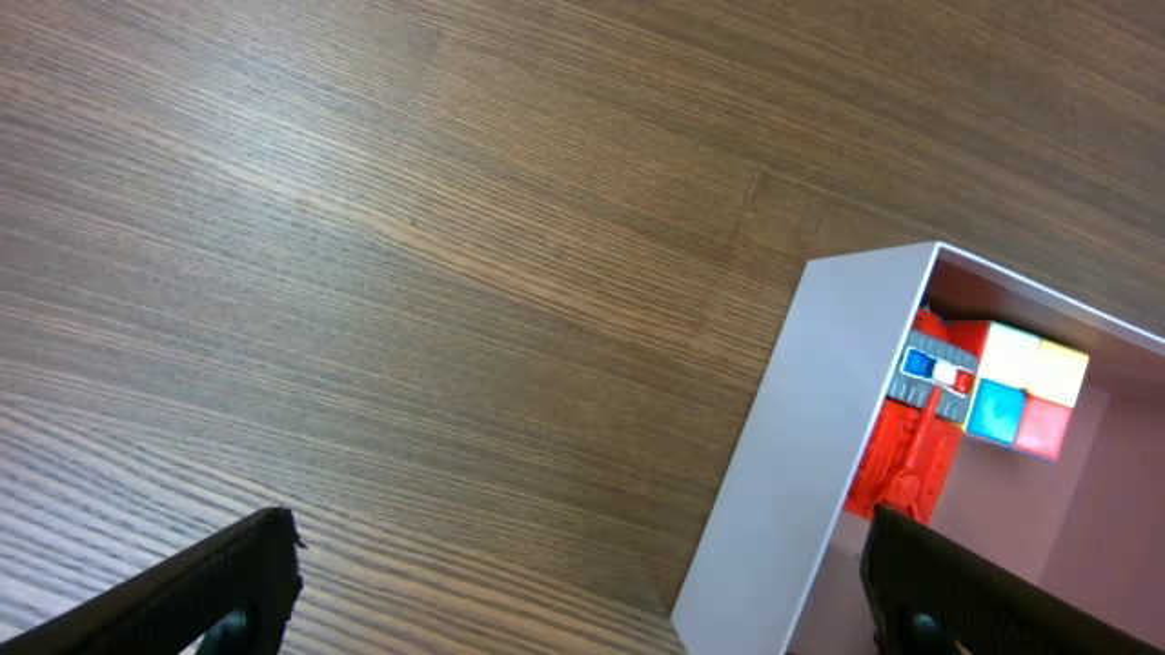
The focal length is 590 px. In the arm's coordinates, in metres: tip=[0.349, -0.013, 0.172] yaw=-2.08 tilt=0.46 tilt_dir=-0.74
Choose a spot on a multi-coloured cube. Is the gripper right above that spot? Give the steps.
Multi-coloured cube: at (1025, 392)
Where the gripper would land: (536, 396)
Offset right in the image: about 0.206 m
Offset up in the image: about 0.006 m
Image right, in the arm's axes = (cos(yaw), sin(yaw)) = (cos(-2.08), sin(-2.08)) = (-0.487, -0.873)
Image up, in the arm's axes = (-sin(yaw), cos(yaw)) = (0.873, -0.487)
Move = offset right * image right + offset up * image up = 0.206 * (-0.487, -0.873) + 0.006 * (0.873, -0.487) = (-0.095, -0.183) m
New position = tip + move = (0.349, -0.013) + (-0.095, -0.183) = (0.254, -0.196) m
Distance to move = sqrt((-0.095)^2 + (-0.183)^2) = 0.206 m
Lined up (within 0.02 m)? 0.206 >= 0.02, so no
